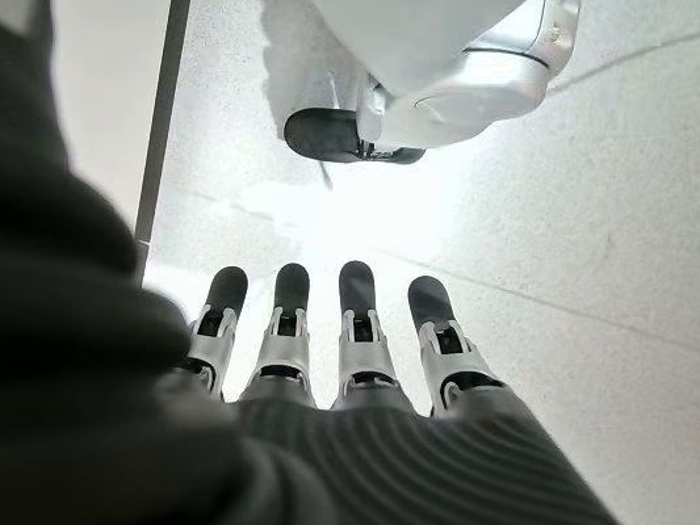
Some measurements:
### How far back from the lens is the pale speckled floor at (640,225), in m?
The z-distance from the camera to the pale speckled floor at (640,225) is 0.57 m.

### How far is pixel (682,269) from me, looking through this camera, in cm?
The estimated depth of pixel (682,269) from the camera is 58 cm.

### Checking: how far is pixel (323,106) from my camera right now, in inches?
The estimated depth of pixel (323,106) from the camera is 21 in.

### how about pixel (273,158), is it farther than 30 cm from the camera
yes

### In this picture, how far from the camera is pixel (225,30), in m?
From the lens, pixel (225,30) is about 0.50 m away.

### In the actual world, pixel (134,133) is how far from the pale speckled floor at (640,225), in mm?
The distance from pixel (134,133) to the pale speckled floor at (640,225) is 652 mm.

